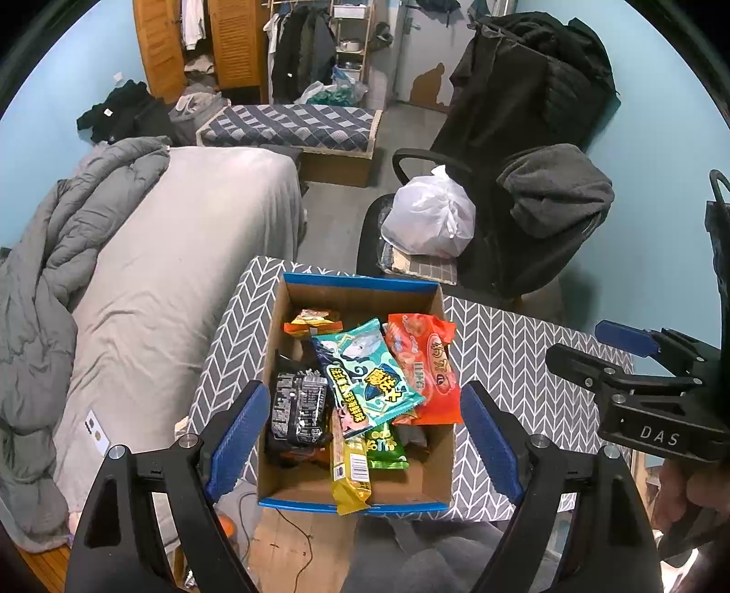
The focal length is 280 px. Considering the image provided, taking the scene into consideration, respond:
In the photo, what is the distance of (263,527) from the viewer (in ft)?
2.590

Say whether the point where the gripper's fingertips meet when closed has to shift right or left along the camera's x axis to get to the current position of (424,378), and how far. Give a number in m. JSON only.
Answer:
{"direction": "right", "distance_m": 0.071}

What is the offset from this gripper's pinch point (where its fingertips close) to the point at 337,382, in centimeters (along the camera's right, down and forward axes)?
(-3.0, 5.3, 18.8)

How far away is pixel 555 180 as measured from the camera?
483 mm

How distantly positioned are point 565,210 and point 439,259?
0.381m

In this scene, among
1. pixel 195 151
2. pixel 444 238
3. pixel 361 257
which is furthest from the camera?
pixel 195 151

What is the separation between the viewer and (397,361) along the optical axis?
13.24 inches

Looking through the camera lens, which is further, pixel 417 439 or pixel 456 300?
pixel 456 300

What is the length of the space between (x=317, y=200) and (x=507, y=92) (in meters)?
1.179

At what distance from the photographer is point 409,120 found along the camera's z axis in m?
2.164

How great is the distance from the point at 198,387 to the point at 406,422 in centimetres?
32.7

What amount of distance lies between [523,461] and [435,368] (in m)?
0.247

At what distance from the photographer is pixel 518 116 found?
711 millimetres

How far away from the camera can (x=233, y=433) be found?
8.8 centimetres

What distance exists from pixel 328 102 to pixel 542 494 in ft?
6.763

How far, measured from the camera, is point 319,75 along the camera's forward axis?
4.706ft

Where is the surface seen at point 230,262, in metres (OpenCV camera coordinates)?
(-0.430, -0.142, 0.823)

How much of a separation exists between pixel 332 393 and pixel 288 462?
0.357ft

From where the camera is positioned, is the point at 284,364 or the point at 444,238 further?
the point at 444,238

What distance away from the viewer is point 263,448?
0.944 feet

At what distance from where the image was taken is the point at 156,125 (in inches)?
42.92

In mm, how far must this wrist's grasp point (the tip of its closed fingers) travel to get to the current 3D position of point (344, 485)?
191

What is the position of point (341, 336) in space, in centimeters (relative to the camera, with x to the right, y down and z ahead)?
(-3.2, 4.1, 39.0)

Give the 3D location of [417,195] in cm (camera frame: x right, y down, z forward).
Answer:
(14.5, -29.8, 70.1)

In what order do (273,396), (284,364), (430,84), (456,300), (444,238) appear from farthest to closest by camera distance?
(430,84) > (444,238) > (456,300) > (284,364) > (273,396)

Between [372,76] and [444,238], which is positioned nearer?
[444,238]

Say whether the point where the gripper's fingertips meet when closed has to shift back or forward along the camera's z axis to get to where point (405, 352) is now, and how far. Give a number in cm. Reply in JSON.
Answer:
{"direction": "forward", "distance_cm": 20.7}
